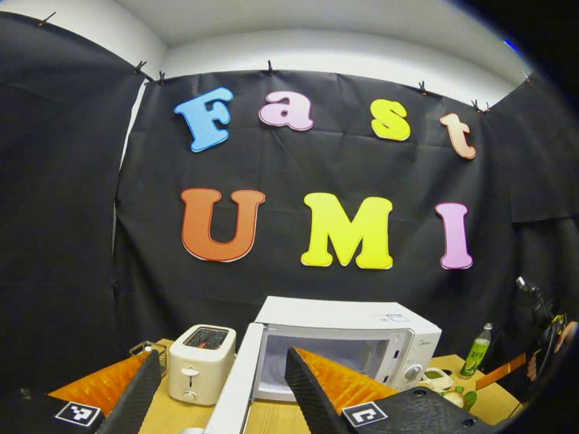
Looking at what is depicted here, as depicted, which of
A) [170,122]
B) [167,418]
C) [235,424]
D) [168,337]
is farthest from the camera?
[170,122]

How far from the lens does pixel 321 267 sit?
0.83 meters

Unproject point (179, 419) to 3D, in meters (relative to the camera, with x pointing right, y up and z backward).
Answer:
(-0.177, -0.428, -0.290)

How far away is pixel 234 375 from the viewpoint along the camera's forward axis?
22.0cm

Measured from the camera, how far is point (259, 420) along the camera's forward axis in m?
0.33

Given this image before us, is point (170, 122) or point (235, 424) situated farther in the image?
point (170, 122)

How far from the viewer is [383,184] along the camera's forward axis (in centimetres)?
90.9

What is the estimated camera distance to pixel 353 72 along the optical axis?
1.03 m

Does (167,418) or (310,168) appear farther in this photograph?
(310,168)

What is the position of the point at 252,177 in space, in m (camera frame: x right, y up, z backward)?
(-0.130, 0.162, -0.901)

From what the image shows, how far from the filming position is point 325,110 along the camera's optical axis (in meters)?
0.96

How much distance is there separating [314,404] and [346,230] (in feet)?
2.63

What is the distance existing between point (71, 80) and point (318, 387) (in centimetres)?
114.1

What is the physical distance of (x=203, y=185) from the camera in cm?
88.3

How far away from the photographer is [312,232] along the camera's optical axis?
860 mm

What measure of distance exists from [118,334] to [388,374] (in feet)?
3.14

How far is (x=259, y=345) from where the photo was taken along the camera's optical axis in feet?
1.04

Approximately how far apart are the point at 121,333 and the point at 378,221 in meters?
1.10

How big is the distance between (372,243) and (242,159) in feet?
1.91

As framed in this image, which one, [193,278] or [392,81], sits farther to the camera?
[392,81]

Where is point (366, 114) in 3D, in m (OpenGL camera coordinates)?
(0.347, 0.497, -0.969)

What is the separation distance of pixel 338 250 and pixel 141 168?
0.82m

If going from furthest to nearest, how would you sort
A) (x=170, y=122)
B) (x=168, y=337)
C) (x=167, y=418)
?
(x=170, y=122) > (x=168, y=337) > (x=167, y=418)
